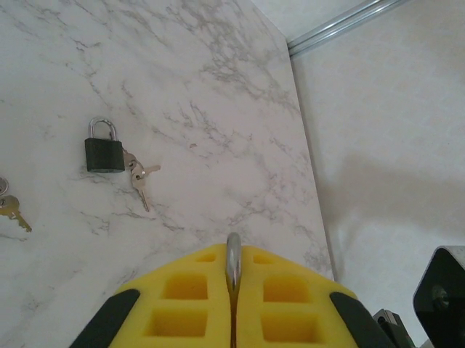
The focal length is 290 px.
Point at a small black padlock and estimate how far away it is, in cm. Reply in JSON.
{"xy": [104, 152], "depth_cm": 24.4}
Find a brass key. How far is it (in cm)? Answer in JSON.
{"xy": [11, 199], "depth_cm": 19.1}
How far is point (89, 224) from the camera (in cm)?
23.1
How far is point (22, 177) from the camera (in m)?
0.201
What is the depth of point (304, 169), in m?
0.651
